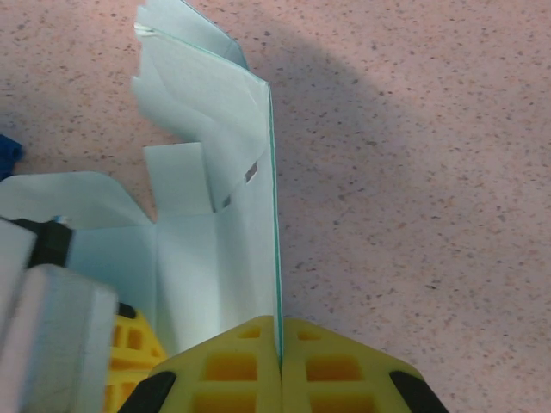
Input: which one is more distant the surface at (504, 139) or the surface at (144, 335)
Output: The surface at (504, 139) sits farther back.
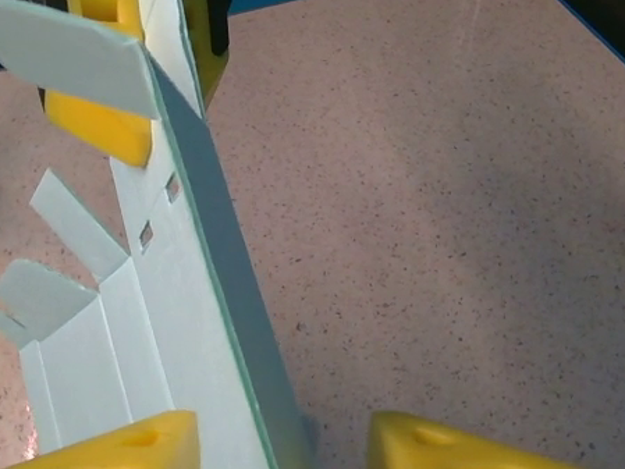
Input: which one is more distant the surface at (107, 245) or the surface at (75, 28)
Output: The surface at (107, 245) sits farther back.
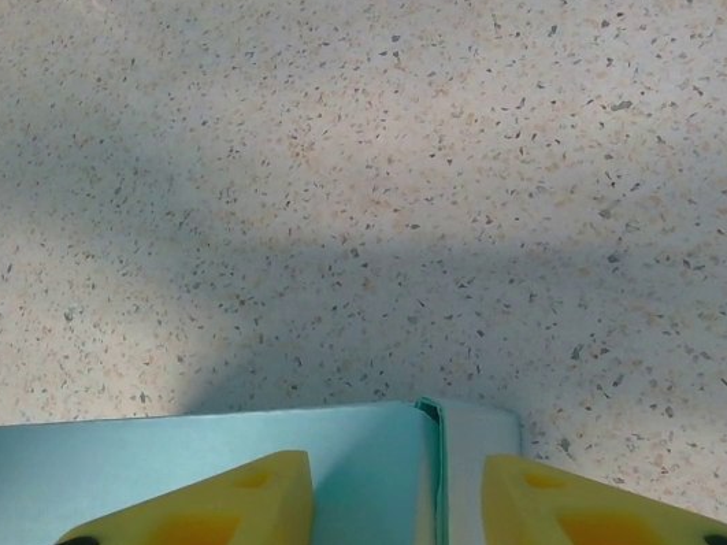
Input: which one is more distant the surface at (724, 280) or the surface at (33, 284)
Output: The surface at (33, 284) sits farther back.
